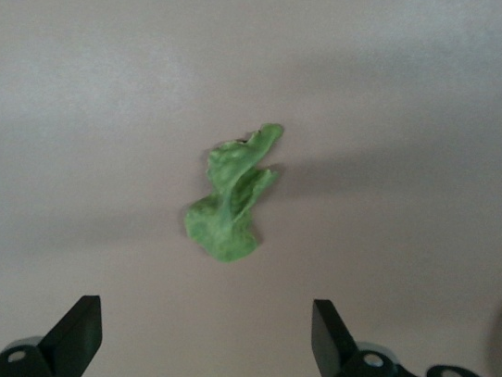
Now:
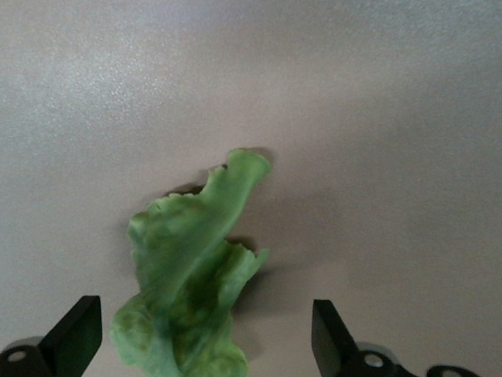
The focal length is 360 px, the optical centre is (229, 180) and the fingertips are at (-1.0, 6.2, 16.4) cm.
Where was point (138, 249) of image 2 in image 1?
[215, 165]
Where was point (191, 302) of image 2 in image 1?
[238, 193]
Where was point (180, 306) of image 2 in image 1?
[232, 194]
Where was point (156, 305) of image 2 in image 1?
[223, 191]
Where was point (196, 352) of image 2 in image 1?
[239, 217]
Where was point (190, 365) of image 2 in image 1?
[233, 227]
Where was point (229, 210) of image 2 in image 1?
[262, 148]
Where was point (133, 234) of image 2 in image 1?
[212, 158]
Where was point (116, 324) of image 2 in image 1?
[192, 209]
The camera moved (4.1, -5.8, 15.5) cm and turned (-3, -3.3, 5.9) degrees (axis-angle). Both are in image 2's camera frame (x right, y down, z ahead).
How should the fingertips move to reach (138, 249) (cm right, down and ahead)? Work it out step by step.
Match in image 1: (215, 165)
Lens distortion: small
With the camera's turn undone = (215, 165) rotated by (3, 3.3, -5.9) degrees = (233, 147)
Shift in y = 147 − 249 = -102 px
Pixels from centre = 147 − 180 = -33 px
Depth = (focal length × move down − pixels from centre × move ahead) ÷ shift = (360 × (-5.8) − (-33) × 15.5) ÷ (-102) = (-2088 − (-511.5)) ÷ (-102) = -1576.5 ÷ (-102) = 15.5 cm
Right of the camera = (x − centre x) × depth ÷ focal length = (138 − 229) × 15.5 ÷ 360 = -3.9 cm
Down from the camera = (y − centre y) × depth ÷ focal length = (249 − 180) × 15.5 ÷ 360 = 3.0 cm
Offset = (right, down, depth) − fingertips = (-3.9, 3.0, 15.5) − (-1.0, 6.2, 16.4) = (-2.9, -3.2, -0.9) cm
Would closing now pinch that exact spot? no
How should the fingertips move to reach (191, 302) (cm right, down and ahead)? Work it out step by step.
Match in image 1: (238, 193)
Lens distortion: small
With the camera's turn undone = (238, 193) rotated by (3, 3.3, -5.9) degrees = (259, 172)
Shift in y = 172 − 302 = -130 px
Pixels from centre = 172 − 180 = -8 px
Depth = (focal length × move down − pixels from centre × move ahead) ÷ shift = (360 × (-5.8) − (-8) × 15.5) ÷ (-130) = (-2088 − (-124)) ÷ (-130) = -1964 ÷ (-130) = 15.1 cm
Right of the camera = (x − centre x) × depth ÷ focal length = (191 − 229) × 15.1 ÷ 360 = -1.6 cm
Down from the camera = (y − centre y) × depth ÷ focal length = (302 − 180) × 15.1 ÷ 360 = 5.1 cm
Offset = (right, down, depth) − fingertips = (-1.6, 5.1, 15.1) − (-1.0, 6.2, 16.4) = (-0.6, -1.1, -1.3) cm
Would closing now pinch that exact spot? maybe
